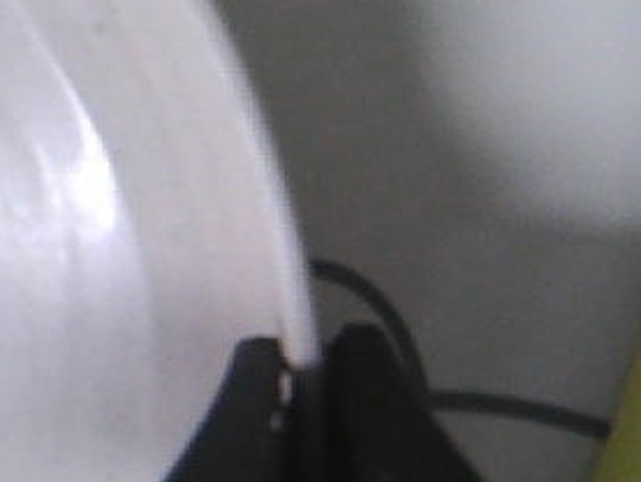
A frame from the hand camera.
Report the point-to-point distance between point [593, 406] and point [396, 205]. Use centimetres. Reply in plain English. A straight line from point [593, 406] to point [396, 205] would be 3.4 cm long.
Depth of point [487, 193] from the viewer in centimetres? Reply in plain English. Point [487, 193] is at a depth of 14.5 cm.
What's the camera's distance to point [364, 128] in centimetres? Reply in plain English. From the lens, point [364, 128] is about 15.0 cm away.
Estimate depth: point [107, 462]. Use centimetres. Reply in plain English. Relative to the camera, point [107, 462] sits at a depth of 14.7 cm.
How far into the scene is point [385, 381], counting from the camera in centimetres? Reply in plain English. The range from the camera to point [385, 381] is 10.2 cm.
